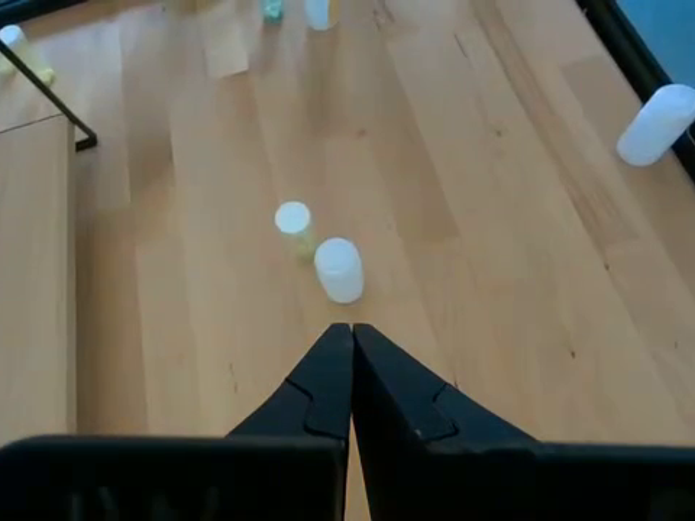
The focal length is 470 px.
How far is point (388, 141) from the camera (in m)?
0.433
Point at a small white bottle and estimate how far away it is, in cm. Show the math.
Position in the image: (672, 109)
Opposite edges: (642, 110), (675, 139)
Size in pixels = √((675 - 642)² + (139 - 110)²) = 44 px
Real size ≈ 3.3 cm
Distance = focal length · real size / size in pixels = 470 · 3.3 / 44 = 35.2 cm
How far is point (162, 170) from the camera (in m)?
0.464
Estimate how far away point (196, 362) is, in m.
0.387
